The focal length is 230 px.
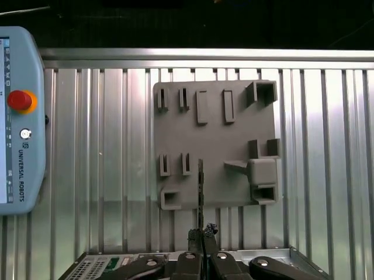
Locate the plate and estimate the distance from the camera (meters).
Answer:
(216, 140), 0.394 meters

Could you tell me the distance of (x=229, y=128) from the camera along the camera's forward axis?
39.6 cm

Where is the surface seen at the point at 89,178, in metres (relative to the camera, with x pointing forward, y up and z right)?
(0.390, -0.059, -0.163)

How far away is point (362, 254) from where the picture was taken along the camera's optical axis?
0.403 meters

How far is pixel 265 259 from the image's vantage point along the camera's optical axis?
4.28 inches

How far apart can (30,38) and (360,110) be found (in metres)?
0.578

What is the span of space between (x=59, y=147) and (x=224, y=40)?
1.055 metres

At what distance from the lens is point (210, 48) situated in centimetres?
40.9

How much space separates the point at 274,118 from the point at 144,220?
0.937 ft

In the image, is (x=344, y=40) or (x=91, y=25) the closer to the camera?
(x=91, y=25)

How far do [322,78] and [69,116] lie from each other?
0.454m

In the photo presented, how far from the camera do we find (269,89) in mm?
381

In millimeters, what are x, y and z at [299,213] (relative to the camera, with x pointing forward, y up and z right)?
(402, -124, 199)

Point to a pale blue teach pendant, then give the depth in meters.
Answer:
[18,146], 0.351 meters

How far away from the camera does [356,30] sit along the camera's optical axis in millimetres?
1251

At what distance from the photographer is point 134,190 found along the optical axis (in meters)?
0.392

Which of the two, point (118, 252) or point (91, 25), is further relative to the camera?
point (91, 25)

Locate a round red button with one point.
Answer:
[19,100]

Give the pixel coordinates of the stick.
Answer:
(199, 187)

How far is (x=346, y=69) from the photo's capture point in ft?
1.372

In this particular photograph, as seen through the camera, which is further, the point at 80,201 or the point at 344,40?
the point at 344,40
